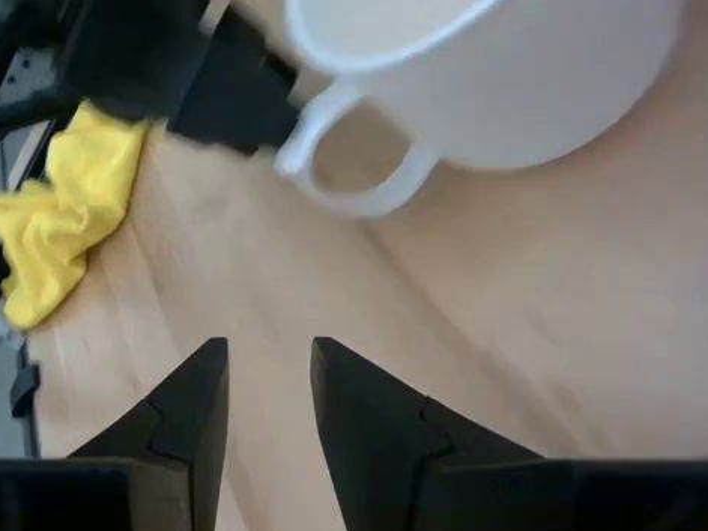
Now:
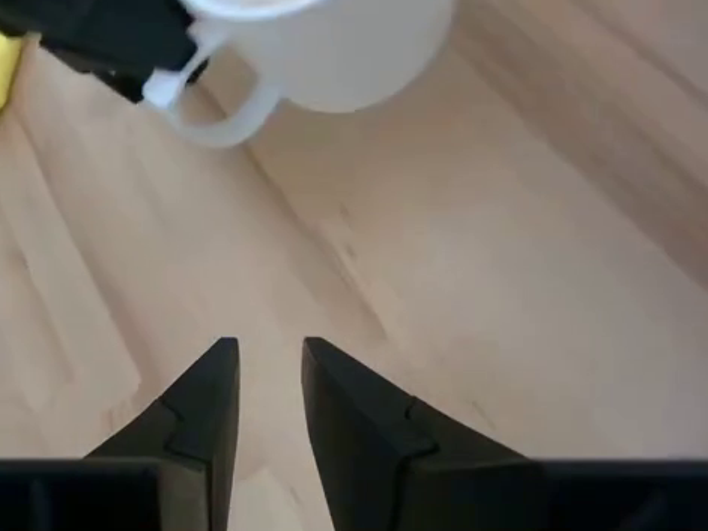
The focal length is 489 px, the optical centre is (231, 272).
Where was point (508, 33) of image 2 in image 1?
out of view
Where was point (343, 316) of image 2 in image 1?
hidden
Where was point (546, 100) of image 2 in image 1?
out of view
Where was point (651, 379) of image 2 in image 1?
out of view
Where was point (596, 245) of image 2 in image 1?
out of view
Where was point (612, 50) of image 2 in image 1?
out of view
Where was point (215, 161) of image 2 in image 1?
[333, 256]
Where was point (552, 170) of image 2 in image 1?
out of view
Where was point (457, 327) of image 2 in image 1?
out of view
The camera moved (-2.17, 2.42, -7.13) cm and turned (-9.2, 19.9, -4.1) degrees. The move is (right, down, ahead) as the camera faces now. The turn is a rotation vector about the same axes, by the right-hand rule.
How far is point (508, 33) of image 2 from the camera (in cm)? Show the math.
Same point in image 1: out of view, so can't triangulate
Depth by eye ≈ 23.8 cm
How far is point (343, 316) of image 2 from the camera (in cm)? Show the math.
Same point in image 1: hidden, so can't triangulate
Depth by eye ≈ 25.5 cm
